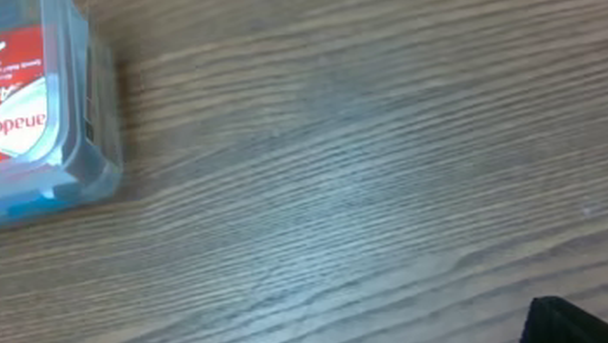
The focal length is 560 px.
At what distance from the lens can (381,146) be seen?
327 millimetres

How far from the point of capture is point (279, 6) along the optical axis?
0.359m

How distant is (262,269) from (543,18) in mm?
218

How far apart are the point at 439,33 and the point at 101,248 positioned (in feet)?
0.785

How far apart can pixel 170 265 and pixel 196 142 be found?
7.4cm

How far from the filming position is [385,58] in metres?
0.340

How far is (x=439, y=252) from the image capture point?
0.308m

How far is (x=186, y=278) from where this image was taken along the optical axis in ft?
1.045

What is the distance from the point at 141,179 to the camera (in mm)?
337

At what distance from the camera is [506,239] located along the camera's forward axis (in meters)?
0.306

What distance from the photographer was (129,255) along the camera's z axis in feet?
1.067

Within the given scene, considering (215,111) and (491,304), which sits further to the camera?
(215,111)

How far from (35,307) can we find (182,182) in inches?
4.45

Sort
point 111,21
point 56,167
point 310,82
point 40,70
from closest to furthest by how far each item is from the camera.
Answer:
point 56,167, point 40,70, point 310,82, point 111,21

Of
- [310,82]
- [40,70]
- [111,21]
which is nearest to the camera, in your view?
[40,70]

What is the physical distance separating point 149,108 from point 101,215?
0.240 ft

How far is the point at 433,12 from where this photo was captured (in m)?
0.345

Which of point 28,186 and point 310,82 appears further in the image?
point 310,82

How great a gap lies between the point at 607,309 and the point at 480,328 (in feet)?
0.196

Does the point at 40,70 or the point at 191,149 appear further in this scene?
the point at 191,149

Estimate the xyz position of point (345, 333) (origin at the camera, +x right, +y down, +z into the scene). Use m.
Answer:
(0.020, 0.083, 0.302)

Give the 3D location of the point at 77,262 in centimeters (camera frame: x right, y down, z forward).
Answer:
(-13.5, 5.4, 32.8)

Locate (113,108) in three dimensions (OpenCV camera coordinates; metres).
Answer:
(-0.119, -0.039, 0.340)
